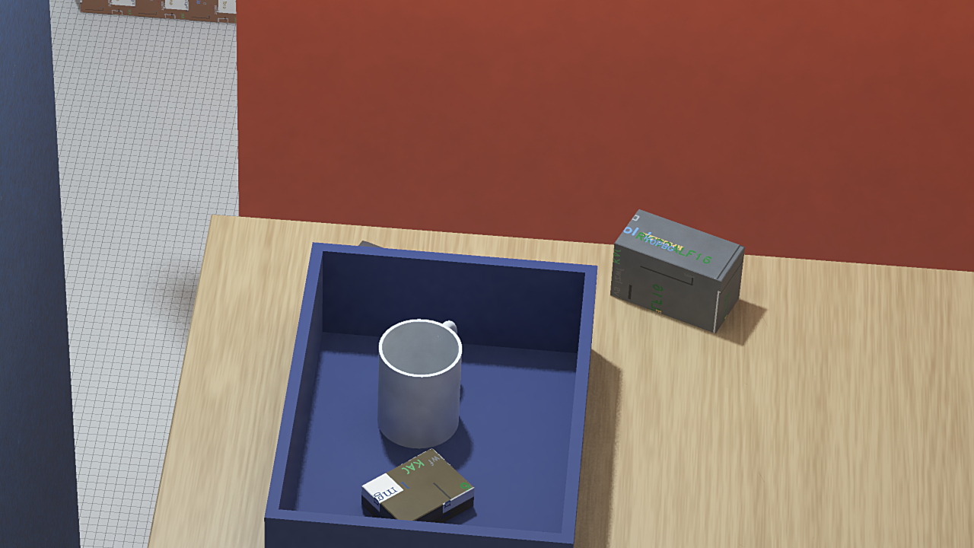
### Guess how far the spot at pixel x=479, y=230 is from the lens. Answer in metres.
approximately 4.43m

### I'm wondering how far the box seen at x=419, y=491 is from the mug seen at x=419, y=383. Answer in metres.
approximately 0.11m

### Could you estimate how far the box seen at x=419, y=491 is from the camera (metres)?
approximately 3.68m

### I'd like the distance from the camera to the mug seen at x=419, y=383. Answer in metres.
approximately 3.70m

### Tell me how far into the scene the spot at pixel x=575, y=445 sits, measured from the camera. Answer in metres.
approximately 3.61m

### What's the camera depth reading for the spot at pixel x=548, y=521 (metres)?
approximately 3.69m

